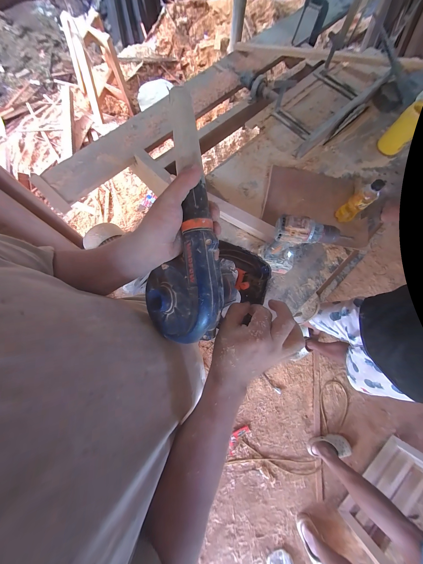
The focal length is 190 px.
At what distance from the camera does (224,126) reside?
38.71 inches

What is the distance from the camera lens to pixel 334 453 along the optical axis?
1.03m

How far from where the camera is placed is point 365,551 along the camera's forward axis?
0.95 meters

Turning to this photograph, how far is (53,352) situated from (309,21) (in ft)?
6.27

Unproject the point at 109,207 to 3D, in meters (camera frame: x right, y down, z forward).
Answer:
(-0.835, -0.610, 1.540)

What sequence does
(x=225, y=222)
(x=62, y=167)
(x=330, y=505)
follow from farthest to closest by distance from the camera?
1. (x=330, y=505)
2. (x=62, y=167)
3. (x=225, y=222)

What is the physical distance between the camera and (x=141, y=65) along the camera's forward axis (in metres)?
1.62

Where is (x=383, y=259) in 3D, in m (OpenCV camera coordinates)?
(1.337, -0.179, 1.471)

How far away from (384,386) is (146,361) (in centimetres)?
83.4

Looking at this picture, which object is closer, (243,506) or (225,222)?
(225,222)

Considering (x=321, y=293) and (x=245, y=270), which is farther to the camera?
(x=321, y=293)

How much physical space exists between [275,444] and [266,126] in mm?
1690

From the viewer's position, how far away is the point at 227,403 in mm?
262

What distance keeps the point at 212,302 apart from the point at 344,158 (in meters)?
0.93

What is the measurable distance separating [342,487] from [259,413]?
1.812 feet

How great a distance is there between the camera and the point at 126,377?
22.1 cm

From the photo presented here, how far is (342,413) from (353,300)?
35.99 inches

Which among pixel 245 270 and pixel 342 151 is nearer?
pixel 245 270

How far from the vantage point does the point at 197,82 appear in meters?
1.05

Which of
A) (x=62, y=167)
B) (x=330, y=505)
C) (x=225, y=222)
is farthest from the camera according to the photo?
(x=330, y=505)

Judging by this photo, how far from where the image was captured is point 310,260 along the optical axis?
2.256ft

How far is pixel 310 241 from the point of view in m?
0.45

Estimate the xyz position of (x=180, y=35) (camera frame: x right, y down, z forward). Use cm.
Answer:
(-27.6, -220.1, 168.2)
